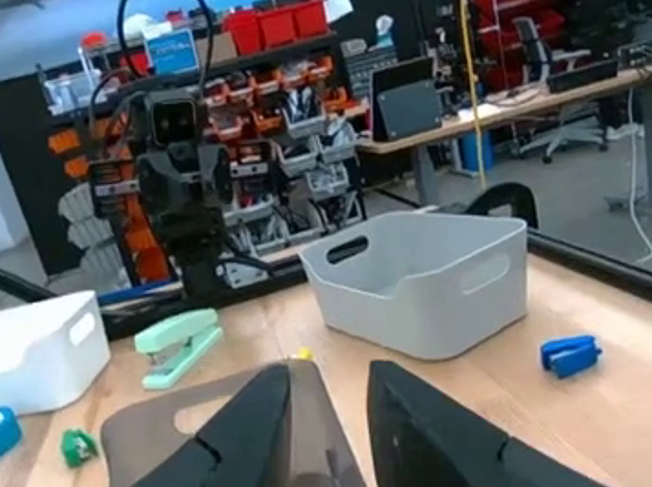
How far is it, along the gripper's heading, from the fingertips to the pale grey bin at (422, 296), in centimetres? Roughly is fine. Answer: 34
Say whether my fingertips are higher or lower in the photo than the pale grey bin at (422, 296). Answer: lower
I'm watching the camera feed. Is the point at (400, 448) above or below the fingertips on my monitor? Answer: below
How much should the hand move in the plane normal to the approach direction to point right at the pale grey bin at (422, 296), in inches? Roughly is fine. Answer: right: 4, then down: 5
